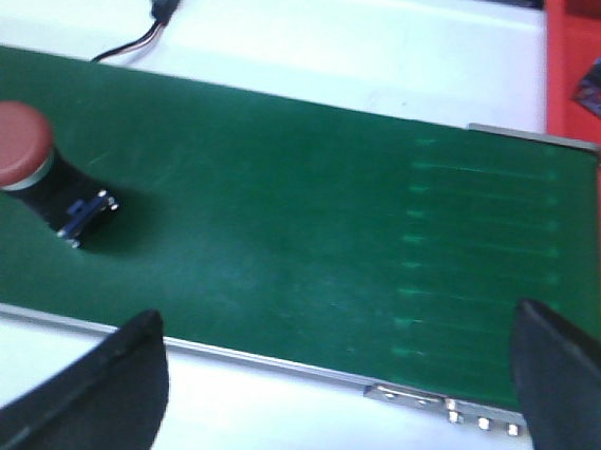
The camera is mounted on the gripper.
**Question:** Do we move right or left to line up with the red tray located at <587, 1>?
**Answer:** right

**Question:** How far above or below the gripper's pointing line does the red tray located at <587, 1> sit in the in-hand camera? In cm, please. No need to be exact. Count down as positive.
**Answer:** -7

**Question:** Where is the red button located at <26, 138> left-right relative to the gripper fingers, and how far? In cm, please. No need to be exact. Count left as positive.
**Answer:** +13

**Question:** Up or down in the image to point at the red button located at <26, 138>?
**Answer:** up

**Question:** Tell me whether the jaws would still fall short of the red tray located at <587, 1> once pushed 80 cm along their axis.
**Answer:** No

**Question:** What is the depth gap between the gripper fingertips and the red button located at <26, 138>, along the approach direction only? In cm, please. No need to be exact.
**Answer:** 10

